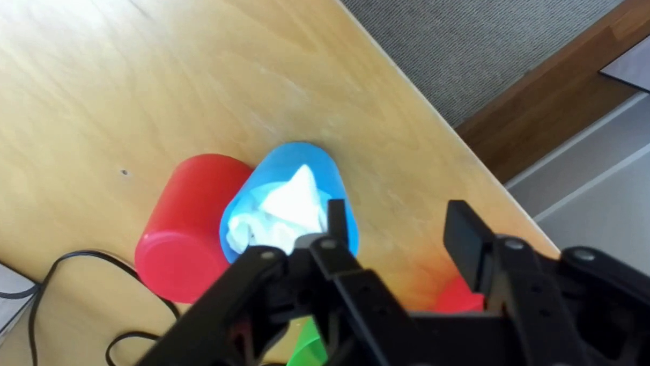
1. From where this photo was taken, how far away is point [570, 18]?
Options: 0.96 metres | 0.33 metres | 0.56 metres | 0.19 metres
0.96 metres
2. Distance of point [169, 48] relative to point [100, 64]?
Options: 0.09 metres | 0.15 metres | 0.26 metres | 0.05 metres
0.05 metres
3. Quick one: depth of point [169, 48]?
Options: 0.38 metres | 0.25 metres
0.25 metres
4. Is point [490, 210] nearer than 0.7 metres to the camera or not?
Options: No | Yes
Yes
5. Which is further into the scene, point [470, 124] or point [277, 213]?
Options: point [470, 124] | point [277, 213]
point [470, 124]
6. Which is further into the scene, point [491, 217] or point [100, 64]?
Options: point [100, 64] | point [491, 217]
point [491, 217]
